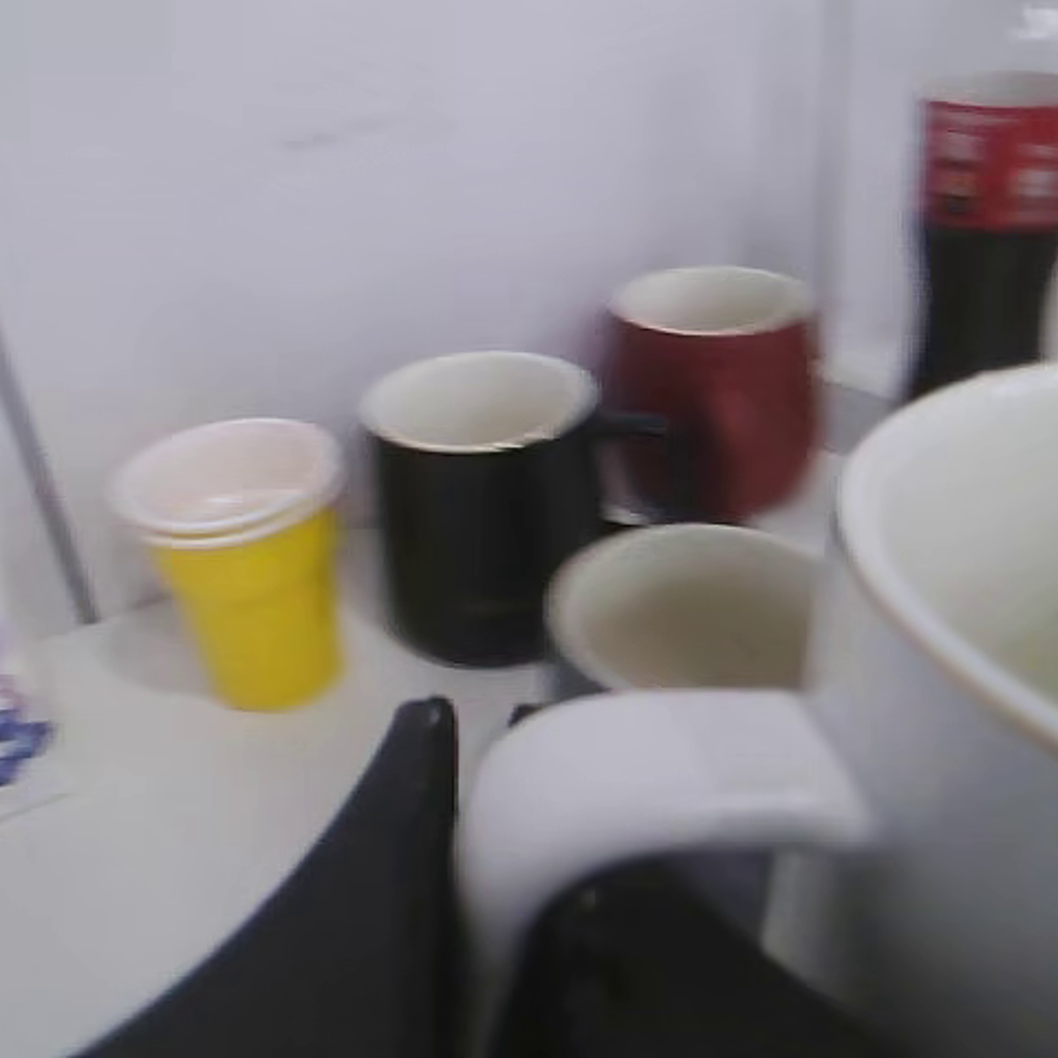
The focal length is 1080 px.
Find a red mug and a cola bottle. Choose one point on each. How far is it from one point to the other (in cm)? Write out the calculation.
Red mug: at (715, 342), depth ≈ 41.0 cm
Cola bottle: at (1010, 109), depth ≈ 37.7 cm
Difference in the image plane ≈ 12.0 cm
Depth difference = 41.0 - 37.7 = 3.3 cm
Total distance = √(difference in the image plane² + depth difference²) = √(12.0² + 3.3²) = 12.4 cm
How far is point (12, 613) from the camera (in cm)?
32.8
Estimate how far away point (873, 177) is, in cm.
55.6
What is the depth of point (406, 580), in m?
0.386
